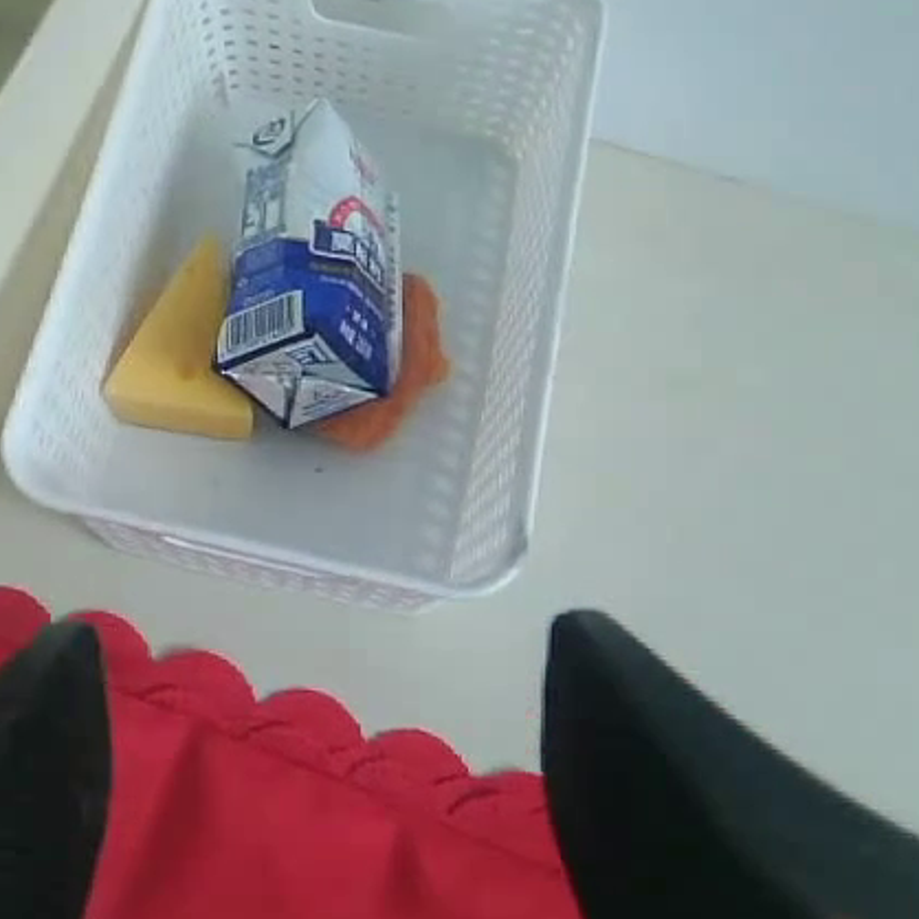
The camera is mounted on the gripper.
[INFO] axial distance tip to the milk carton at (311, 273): 0.234 metres
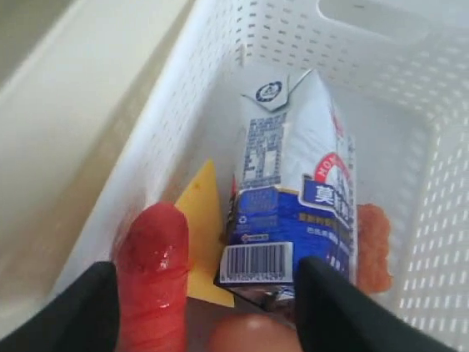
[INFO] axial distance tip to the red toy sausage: 0.029 metres
